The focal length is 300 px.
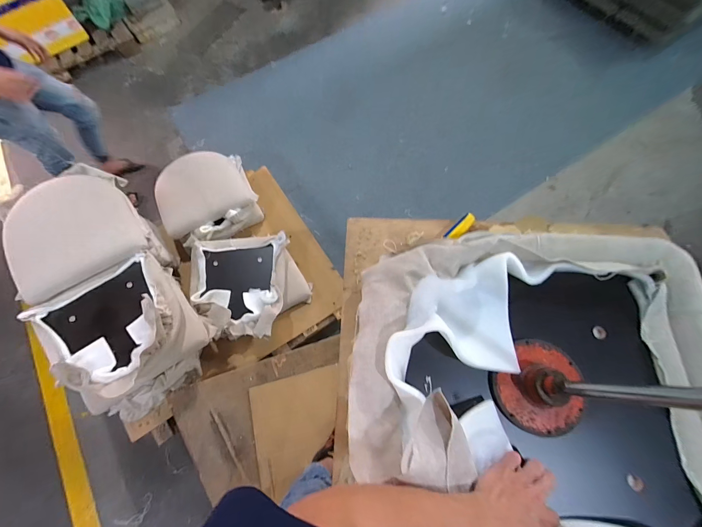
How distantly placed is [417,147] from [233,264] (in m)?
1.405

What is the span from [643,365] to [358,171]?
1.744 meters

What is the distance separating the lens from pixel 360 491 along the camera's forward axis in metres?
0.308

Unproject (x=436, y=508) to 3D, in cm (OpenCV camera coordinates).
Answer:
(9.9, 28.4, 34.4)

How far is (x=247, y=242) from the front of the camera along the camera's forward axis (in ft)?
4.976

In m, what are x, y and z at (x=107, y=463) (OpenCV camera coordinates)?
(-1.137, 0.934, 1.391)

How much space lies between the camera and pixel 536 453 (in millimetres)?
659

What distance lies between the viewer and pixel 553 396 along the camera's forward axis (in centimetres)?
42.9

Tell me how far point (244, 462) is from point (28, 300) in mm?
989

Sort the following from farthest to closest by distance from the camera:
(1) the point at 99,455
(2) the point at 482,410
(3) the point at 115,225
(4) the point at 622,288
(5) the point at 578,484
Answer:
(1) the point at 99,455 > (3) the point at 115,225 > (5) the point at 578,484 > (4) the point at 622,288 > (2) the point at 482,410

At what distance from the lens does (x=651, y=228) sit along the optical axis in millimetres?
675

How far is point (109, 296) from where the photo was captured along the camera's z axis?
1.127m

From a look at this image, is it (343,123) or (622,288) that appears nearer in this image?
(622,288)

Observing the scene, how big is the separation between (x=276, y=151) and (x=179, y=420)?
1680mm

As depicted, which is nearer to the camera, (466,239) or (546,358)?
(546,358)

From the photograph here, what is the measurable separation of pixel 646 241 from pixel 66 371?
1.539 metres

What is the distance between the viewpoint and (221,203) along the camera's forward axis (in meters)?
1.554

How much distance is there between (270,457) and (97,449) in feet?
2.977

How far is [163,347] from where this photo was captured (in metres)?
1.080

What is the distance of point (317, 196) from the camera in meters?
1.987

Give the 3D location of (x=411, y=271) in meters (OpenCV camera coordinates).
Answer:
(0.109, 0.015, 0.536)

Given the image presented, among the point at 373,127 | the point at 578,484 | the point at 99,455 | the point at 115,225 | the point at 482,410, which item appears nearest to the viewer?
the point at 482,410
